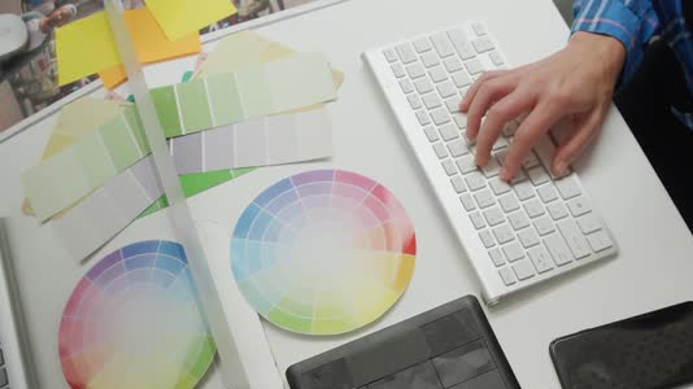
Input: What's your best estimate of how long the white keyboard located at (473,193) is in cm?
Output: 26.4 cm
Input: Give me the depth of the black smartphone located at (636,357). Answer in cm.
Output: 83.8 cm
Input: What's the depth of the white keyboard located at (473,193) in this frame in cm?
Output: 90.3 cm
